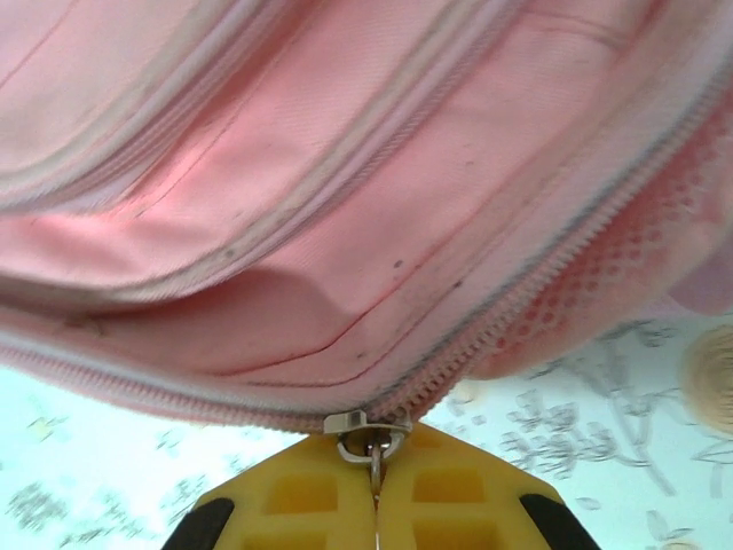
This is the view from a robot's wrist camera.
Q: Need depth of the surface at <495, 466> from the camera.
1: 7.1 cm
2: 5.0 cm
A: 1
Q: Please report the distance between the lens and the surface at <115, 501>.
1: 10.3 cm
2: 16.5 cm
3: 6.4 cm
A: 2
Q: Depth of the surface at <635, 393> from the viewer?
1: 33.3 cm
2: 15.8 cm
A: 2
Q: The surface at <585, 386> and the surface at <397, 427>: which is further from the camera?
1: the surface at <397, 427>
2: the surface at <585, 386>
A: 2
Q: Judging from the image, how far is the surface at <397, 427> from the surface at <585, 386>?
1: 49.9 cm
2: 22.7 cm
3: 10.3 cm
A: 3
